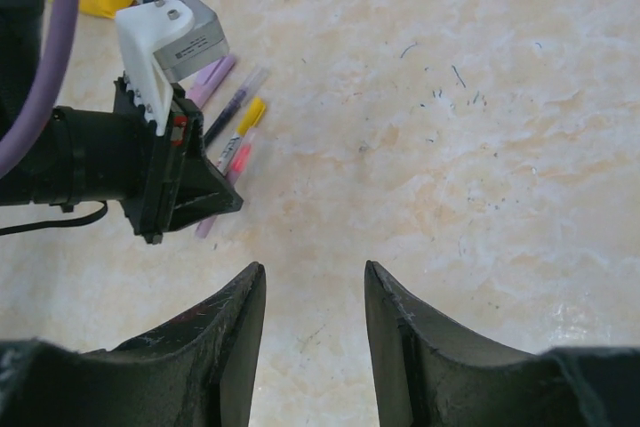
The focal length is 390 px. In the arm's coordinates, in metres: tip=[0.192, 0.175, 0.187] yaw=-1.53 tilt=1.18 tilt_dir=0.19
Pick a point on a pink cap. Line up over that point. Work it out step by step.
Pink cap: pixel (208, 79)
Spot straight below the gripper: (395, 300)
Error right in the image: about -0.182 m
Error up in the image: about 0.232 m
Image right, in the arm's axes = (cos(yaw), sin(yaw)) = (cos(-1.53), sin(-1.53)) = (0.041, -0.999)
Image up, in the arm's axes = (-sin(yaw), cos(yaw)) = (0.999, 0.041)
Move = error right * image right + error up * image up = -0.182 * (0.041, -0.999) + 0.232 * (0.999, 0.041) = (0.224, 0.191) m
Target = tip + move = (0.192, 0.175) + (0.224, 0.191) = (0.416, 0.366) m
Length of the move = sqrt(0.224^2 + 0.191^2) = 0.294 m
Lined up already (within 0.02 m)? 0.294 >= 0.02, so no
